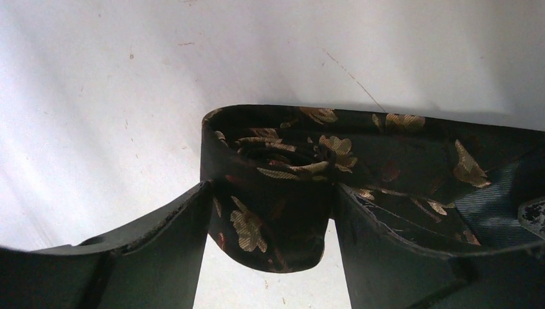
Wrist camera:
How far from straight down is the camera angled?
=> 27°
